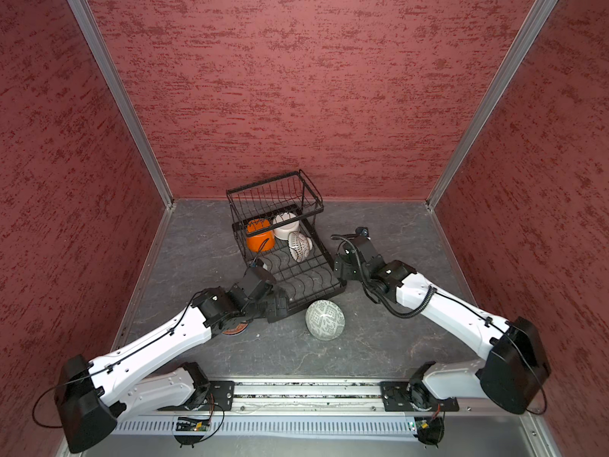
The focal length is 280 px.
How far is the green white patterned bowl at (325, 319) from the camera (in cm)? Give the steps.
Edges: (310, 304), (340, 334)
Actual size ≈ 12.2 cm
Size in the image = √((340 - 310)² + (334 - 304)²) = 42 px
Distance = focal length · actual size / size in the image = 280 · 12.2 / 42 = 81.3 cm
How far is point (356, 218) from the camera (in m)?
1.18
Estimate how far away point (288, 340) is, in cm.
85.4
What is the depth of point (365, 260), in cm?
63.1
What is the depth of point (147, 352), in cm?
44.7
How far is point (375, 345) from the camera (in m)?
0.85
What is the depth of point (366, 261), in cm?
63.0
